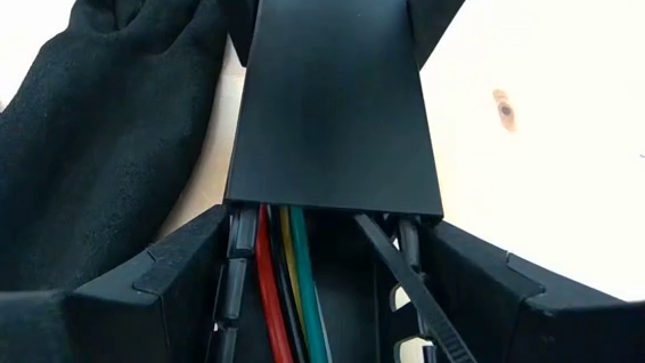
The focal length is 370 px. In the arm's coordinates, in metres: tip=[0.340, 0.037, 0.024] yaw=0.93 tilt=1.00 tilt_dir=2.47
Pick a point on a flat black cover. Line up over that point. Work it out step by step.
Flat black cover: at (331, 78)
Going straight down, the gripper lands at: (319, 225)
Error right in the picture ≈ 0.002 m
Error up in the picture ≈ 0.033 m
Picture right, in the arm's axes = (cos(yaw), sin(yaw)) = (cos(0.93), sin(0.93)) = (0.598, 0.802)
Picture up, in the arm's axes = (-sin(yaw), cos(yaw)) = (-0.802, 0.598)
Move = error right × picture right + error up × picture up = 0.002 × (0.598, 0.802) + 0.033 × (-0.802, 0.598) = (-0.025, 0.021) m
Target = tip + move = (0.340, 0.037) + (-0.025, 0.021) = (0.315, 0.058) m
Distance to move = √((-0.025)² + 0.021²) = 0.033 m
Lined up before the move (within 0.02 m)? 0.033 ≥ 0.02, so no
